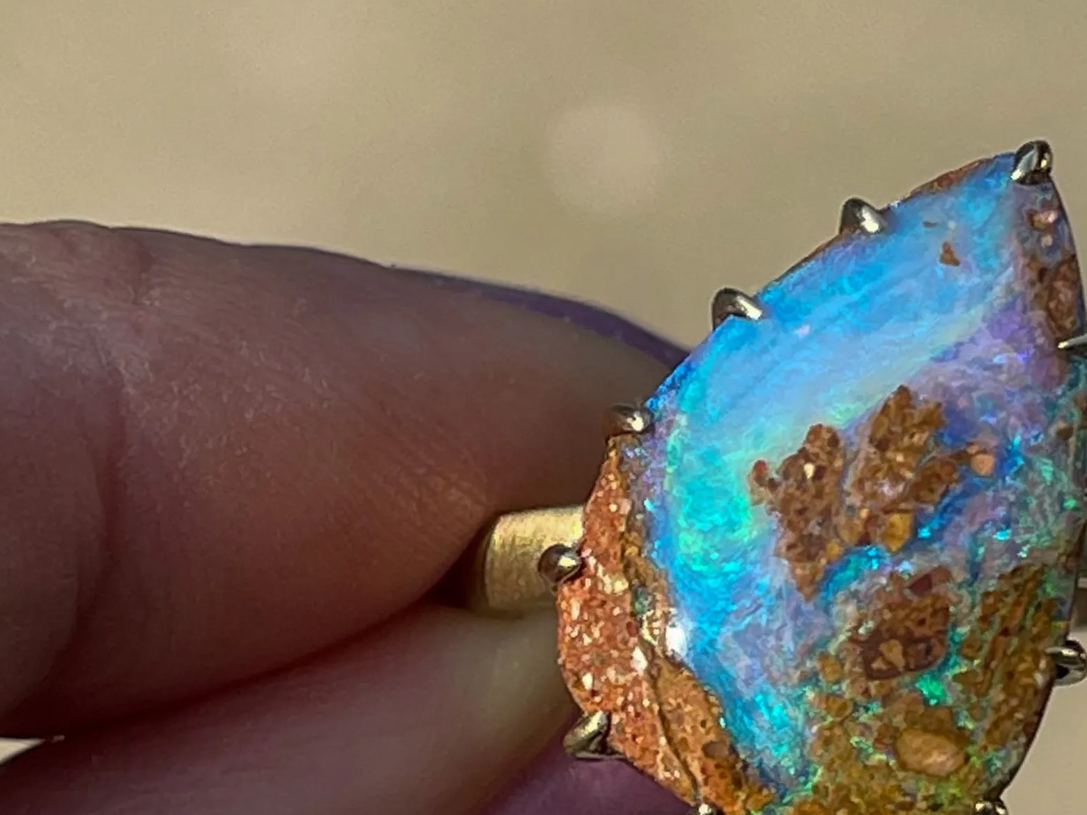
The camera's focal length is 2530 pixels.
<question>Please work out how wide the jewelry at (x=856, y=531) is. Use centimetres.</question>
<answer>1.7 centimeters</answer>
